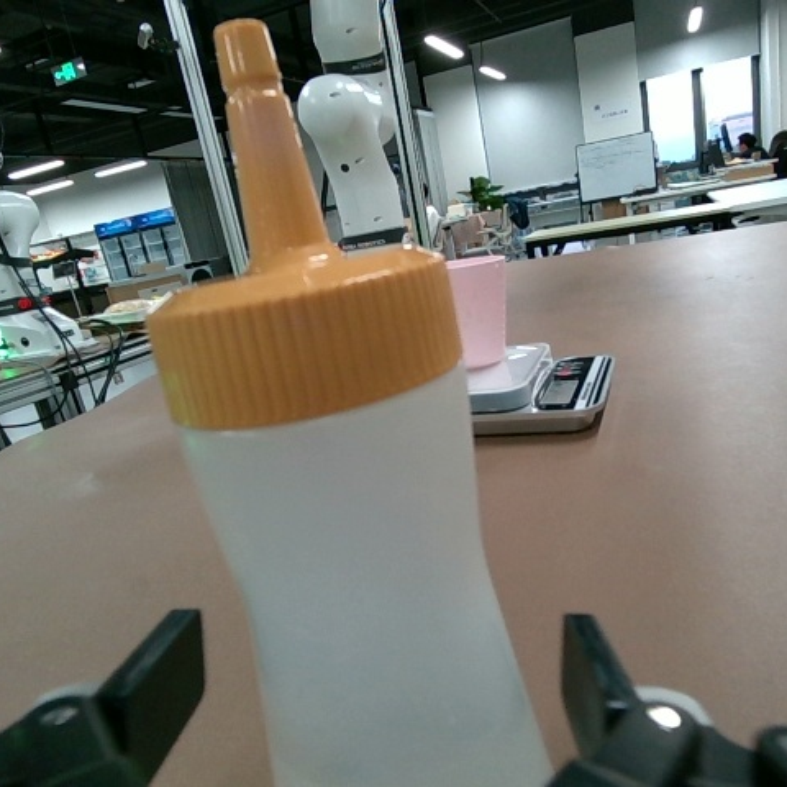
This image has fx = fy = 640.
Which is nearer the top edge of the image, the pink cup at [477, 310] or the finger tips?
the pink cup at [477, 310]

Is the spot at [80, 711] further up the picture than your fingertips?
no

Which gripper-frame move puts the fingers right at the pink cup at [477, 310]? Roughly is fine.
right by 5 centimeters, up by 9 centimeters, forward by 34 centimeters

